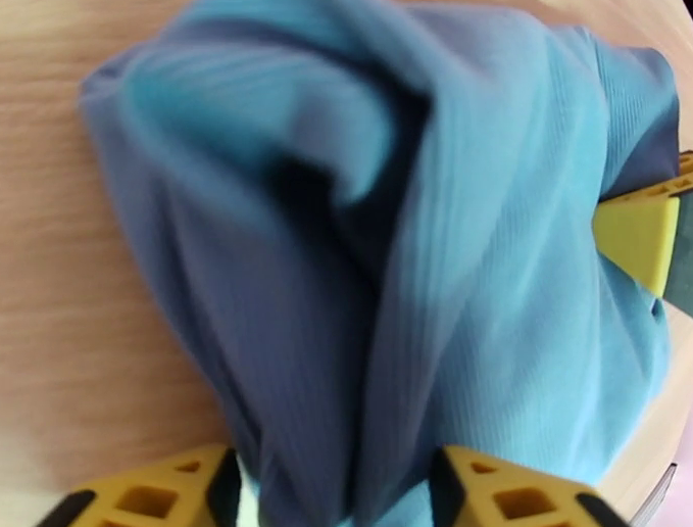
### The blue cloth at (x=394, y=242) — depth, in metres?
0.083 m

### In this picture, how far from the camera is the point at (x=104, y=211), in metres?
0.077 m

### Camera-wise, the point at (x=646, y=341) or the point at (x=131, y=85), which is closer?
The point at (x=131, y=85)

### Tell me if the point at (x=527, y=512) is beyond 0.12 m from the camera.
No

### distance the blue cloth at (x=394, y=242) and the point at (x=180, y=502)
Report lengths in metres.
0.064 m

### What's the z-distance of the point at (x=180, y=502) from the camera, in metres?
0.063 m

### Estimate depth: the point at (x=124, y=239). Report lengths in metres.
0.080 m

